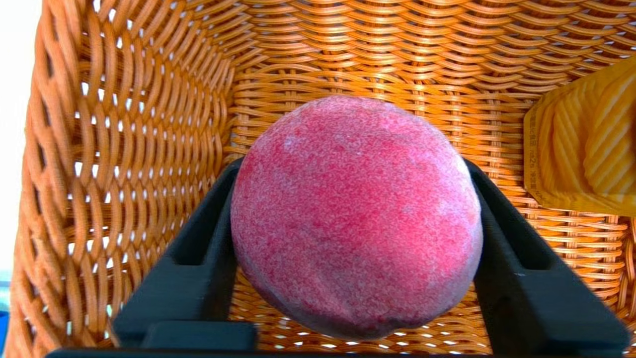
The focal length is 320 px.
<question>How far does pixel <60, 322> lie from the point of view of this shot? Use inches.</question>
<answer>3.8in</answer>
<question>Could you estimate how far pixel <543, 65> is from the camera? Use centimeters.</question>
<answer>16.3cm</answer>
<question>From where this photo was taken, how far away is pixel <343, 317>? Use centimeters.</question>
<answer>8.1cm</answer>
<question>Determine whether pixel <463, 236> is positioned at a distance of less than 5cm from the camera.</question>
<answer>no</answer>
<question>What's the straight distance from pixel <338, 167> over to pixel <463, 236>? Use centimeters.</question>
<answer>3.6cm</answer>
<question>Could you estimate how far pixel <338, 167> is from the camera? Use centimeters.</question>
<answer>8.3cm</answer>
